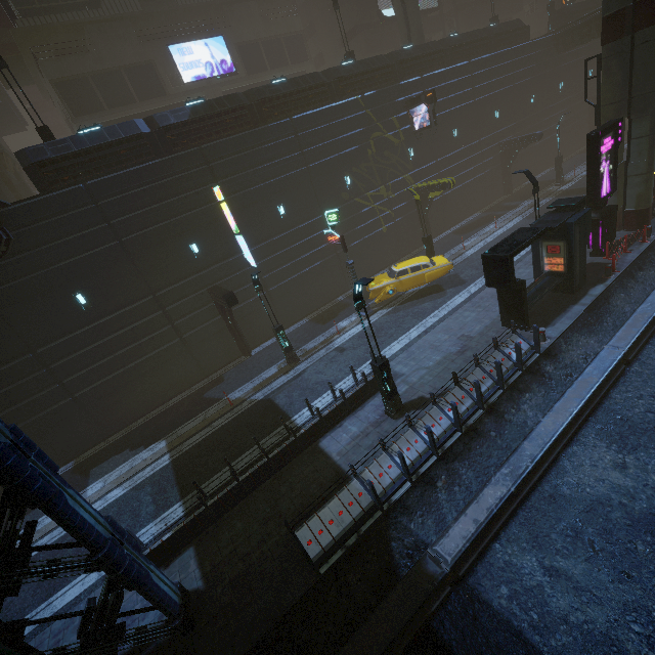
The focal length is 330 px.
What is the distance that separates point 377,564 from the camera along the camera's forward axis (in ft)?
29.0

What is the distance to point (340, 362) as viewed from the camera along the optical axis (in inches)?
663

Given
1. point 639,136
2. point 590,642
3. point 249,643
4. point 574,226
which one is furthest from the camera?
point 639,136

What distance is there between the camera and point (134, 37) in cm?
2697

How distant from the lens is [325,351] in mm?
18344

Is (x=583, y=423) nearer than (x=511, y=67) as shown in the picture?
Yes

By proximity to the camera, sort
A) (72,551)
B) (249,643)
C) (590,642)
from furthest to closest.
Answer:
(72,551) → (249,643) → (590,642)

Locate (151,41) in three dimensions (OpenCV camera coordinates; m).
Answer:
(-16.04, -26.13, 29.92)

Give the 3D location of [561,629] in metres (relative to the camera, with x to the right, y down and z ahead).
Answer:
(4.97, 6.42, 6.96)

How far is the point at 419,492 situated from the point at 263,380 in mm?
10562

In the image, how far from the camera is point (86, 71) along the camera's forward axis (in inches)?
1016

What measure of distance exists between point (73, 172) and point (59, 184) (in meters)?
0.84

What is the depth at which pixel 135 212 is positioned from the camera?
16.9 meters

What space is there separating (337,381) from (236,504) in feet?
21.6

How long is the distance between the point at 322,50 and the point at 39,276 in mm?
39386

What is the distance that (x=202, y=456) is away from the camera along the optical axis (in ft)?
46.5

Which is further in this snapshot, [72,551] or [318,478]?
[72,551]

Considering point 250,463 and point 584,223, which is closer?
point 250,463

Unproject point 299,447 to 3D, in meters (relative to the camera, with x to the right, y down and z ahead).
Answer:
(-1.06, 4.52, 12.30)

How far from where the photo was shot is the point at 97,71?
26156 mm

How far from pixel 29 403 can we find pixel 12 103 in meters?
41.4

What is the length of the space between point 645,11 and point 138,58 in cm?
3345

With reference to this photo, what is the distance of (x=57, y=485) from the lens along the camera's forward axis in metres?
6.62
